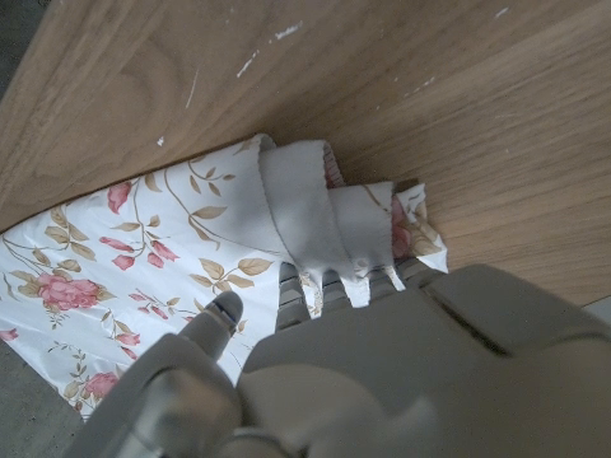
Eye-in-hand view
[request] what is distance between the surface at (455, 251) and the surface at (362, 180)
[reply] 8 cm
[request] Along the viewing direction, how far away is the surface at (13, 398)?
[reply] 78 cm
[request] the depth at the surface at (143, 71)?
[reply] 13 cm
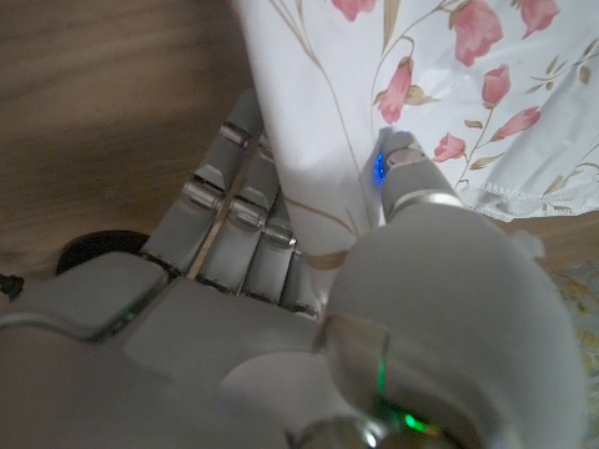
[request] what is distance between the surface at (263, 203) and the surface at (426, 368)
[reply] 7 cm
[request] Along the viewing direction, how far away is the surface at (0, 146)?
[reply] 13 cm
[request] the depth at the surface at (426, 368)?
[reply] 5 cm
